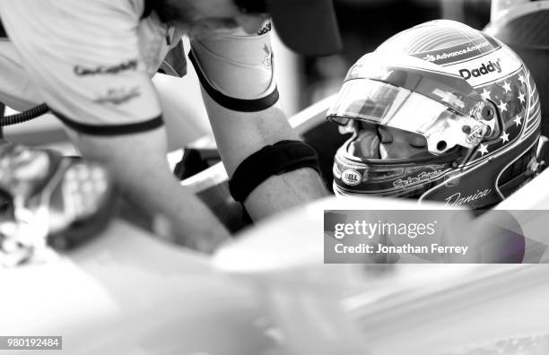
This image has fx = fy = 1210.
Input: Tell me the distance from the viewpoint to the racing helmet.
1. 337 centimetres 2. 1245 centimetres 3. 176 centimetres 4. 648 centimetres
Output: 3
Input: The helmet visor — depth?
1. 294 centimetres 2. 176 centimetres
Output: 2
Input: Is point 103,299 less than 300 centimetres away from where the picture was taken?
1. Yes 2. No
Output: 1
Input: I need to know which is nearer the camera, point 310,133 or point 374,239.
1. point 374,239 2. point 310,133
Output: 1
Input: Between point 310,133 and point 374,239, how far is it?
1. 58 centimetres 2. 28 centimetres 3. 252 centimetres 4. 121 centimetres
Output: 1
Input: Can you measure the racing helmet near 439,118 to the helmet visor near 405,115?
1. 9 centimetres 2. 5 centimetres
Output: 2
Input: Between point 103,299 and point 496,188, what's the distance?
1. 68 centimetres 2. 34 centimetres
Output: 1
